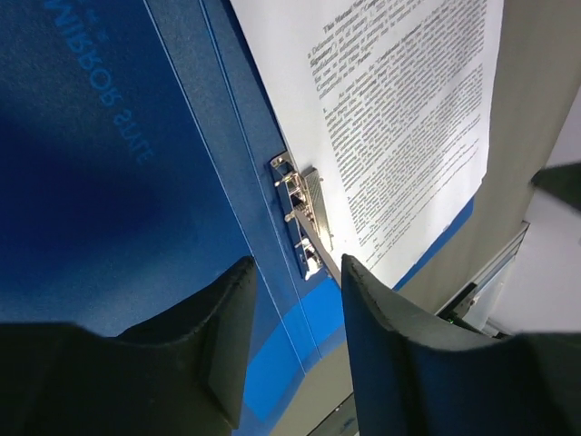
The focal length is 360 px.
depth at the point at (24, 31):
9 centimetres
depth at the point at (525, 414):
3 centimetres
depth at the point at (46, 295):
12 centimetres
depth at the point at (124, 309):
15 centimetres
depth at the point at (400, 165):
26 centimetres
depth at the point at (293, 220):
20 centimetres
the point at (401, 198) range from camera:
28 centimetres
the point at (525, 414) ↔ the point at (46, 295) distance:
14 centimetres
